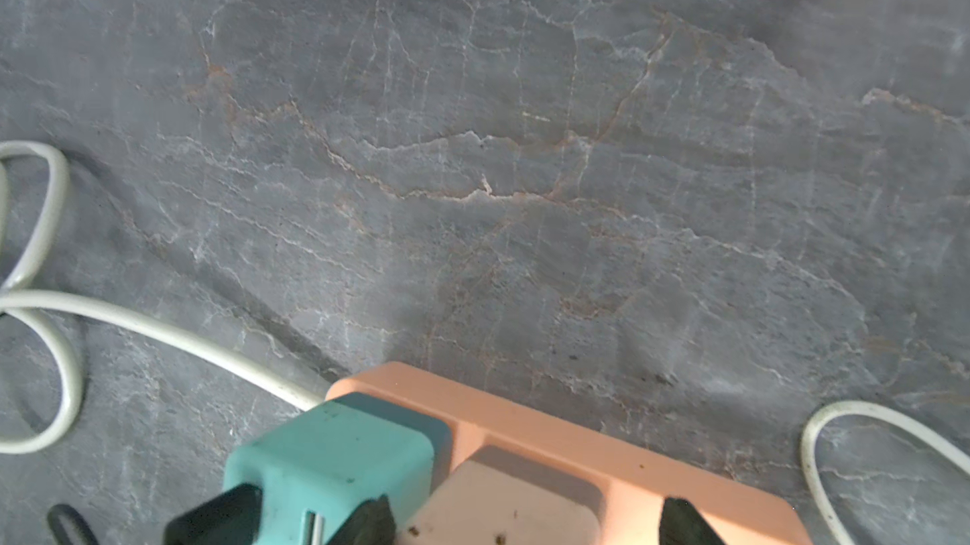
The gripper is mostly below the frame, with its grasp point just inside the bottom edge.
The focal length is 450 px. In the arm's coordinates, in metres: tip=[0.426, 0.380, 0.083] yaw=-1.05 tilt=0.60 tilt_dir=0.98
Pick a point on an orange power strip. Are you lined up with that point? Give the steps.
Orange power strip: at (636, 476)
Spot straight below the gripper: (556, 480)
Gap right in the picture ≈ 0.019 m
Gap up in the picture ≈ -0.002 m
Picture right, in the arm's axes = (cos(yaw), sin(yaw)) = (cos(-1.05), sin(-1.05)) = (0.498, -0.867)
Picture up, in the arm's axes = (-sin(yaw), cos(yaw)) = (0.867, 0.498)
Move = gap right * picture right + gap up * picture up = 0.019 * (0.498, -0.867) + (-0.002) * (0.867, 0.498) = (0.008, -0.017) m
Goal = tip + move = (0.426, 0.380) + (0.008, -0.017) = (0.434, 0.363) m
Length of the move = sqrt(0.008^2 + (-0.017)^2) = 0.019 m
Lined up (within 0.02 m)? 0.019 < 0.02, so yes
